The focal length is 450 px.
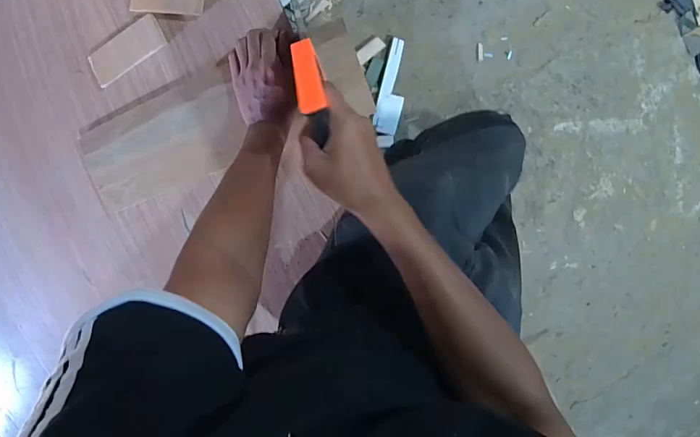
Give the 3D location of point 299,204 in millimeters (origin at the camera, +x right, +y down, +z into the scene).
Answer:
(-72, -20, 638)

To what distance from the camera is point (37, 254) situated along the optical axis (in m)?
0.68

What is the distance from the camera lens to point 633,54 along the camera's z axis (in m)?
1.25

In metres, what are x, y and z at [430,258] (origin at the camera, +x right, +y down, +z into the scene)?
(0.073, 0.037, 0.398)

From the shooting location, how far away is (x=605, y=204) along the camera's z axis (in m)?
1.44

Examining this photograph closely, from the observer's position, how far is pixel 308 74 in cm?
41.0

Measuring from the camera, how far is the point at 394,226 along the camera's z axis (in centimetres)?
40.6

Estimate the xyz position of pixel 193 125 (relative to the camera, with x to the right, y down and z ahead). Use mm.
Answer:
(-216, -127, 582)

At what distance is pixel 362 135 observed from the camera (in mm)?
410

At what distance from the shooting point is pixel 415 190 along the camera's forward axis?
1.792 feet

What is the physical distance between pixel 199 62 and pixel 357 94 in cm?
22.5

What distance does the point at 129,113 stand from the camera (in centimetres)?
58.1

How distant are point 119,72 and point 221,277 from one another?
17.14 inches

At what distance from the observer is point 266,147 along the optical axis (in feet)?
1.62
